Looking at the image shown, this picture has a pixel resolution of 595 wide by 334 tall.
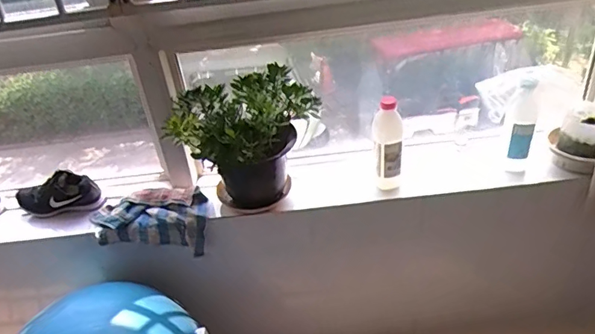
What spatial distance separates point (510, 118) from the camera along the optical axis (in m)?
1.23

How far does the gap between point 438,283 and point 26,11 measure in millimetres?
1364

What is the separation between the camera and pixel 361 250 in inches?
58.81

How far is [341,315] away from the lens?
1599mm

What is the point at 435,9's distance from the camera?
1.18m

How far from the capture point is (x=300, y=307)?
1562mm

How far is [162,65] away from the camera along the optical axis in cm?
123.6

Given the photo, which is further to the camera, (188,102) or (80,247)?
(80,247)

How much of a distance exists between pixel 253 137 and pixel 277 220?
1.170ft

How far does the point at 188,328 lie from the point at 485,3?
1.08m

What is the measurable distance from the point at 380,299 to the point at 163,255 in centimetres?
72.3

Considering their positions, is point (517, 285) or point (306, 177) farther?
point (517, 285)

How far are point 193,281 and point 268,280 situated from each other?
0.24 meters

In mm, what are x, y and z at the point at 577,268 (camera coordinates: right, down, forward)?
(878, 318, 1523)

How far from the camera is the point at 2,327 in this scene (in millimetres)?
1879

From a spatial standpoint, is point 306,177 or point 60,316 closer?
point 60,316

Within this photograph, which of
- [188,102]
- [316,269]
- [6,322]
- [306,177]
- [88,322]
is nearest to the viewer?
[88,322]

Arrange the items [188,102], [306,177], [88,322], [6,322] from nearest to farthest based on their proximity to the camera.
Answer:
[88,322]
[188,102]
[306,177]
[6,322]

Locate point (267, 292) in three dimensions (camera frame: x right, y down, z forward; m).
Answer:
(-0.097, 0.400, 1.512)

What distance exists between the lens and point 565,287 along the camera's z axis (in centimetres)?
154.6

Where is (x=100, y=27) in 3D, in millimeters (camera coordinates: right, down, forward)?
(-411, -291, 1000)

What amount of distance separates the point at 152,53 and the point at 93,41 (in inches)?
6.63

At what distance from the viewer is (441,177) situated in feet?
4.27
